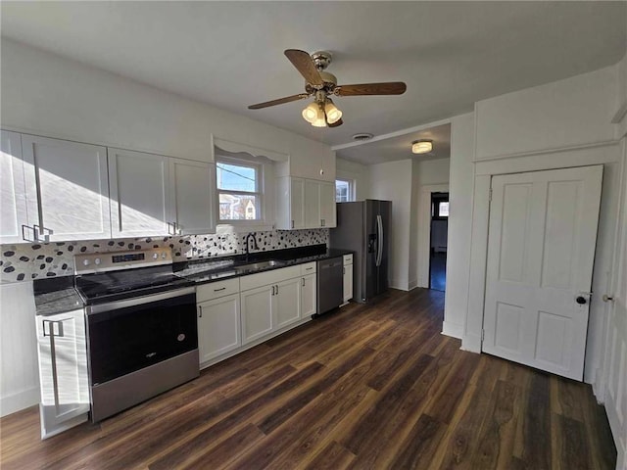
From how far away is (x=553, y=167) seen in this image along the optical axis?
2.40m

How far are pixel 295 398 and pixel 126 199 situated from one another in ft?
7.30

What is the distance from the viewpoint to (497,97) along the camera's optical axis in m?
2.63

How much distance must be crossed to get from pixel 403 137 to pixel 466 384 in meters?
3.05

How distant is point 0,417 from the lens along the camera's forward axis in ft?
6.41

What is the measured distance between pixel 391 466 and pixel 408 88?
9.57 feet

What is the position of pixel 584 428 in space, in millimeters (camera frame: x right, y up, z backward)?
(1926, -1376, -1881)

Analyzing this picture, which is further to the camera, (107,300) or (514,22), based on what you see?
(107,300)

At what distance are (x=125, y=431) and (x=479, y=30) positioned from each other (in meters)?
3.60

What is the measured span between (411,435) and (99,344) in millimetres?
2301

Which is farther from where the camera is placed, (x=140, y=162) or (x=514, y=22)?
(x=140, y=162)

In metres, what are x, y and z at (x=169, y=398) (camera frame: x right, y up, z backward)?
(-1.19, -1.36, -2.20)

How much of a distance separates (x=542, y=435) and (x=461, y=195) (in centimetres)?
228

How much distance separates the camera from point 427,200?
17.1ft

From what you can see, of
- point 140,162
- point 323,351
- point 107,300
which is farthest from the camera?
point 323,351

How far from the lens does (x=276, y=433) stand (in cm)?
186

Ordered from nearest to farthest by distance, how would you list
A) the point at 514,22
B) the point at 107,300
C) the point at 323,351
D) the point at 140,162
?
1. the point at 514,22
2. the point at 107,300
3. the point at 140,162
4. the point at 323,351

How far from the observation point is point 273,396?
2229mm

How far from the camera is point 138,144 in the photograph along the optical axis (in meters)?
2.35

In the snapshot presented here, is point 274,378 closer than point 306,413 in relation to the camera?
No

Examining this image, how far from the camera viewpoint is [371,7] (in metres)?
1.50

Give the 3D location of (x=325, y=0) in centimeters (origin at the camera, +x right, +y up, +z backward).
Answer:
(7, 130, -146)

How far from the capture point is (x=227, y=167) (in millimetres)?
3389
